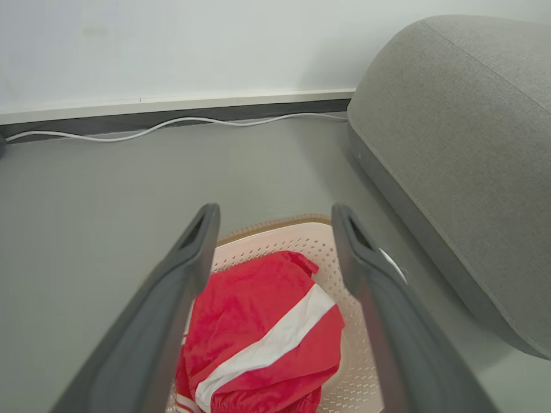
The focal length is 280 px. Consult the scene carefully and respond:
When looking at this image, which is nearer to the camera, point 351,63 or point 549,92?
point 549,92

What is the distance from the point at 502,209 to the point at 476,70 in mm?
180

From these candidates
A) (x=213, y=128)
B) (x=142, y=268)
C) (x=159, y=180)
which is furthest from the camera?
(x=213, y=128)

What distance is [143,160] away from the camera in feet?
1.58

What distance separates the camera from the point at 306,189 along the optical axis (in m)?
0.55

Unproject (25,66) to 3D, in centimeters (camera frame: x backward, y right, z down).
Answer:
(-37.2, -36.3, -20.3)

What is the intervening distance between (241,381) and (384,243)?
1.151ft

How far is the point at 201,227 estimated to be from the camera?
9.8 centimetres

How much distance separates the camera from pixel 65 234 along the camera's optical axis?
37.7 cm

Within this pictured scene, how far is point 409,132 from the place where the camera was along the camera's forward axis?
43.1cm

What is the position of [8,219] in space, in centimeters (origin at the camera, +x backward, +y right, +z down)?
(-36.6, -37.3, 1.9)

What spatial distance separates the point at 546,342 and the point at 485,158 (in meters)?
0.23

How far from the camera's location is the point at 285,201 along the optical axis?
0.52 m

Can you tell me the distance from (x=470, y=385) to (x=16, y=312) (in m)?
0.44

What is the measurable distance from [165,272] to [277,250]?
293 mm

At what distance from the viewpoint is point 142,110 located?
0.50 meters

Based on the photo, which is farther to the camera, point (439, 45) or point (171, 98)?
point (171, 98)

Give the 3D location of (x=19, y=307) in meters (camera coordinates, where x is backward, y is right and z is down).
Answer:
(-0.318, -0.309, 0.123)

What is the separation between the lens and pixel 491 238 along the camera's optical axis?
0.36 metres

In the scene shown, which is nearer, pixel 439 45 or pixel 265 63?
pixel 439 45

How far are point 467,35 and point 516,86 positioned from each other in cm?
11.0

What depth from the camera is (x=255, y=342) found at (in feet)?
0.95

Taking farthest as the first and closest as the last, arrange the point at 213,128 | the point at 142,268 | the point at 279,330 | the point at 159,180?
1. the point at 213,128
2. the point at 159,180
3. the point at 142,268
4. the point at 279,330
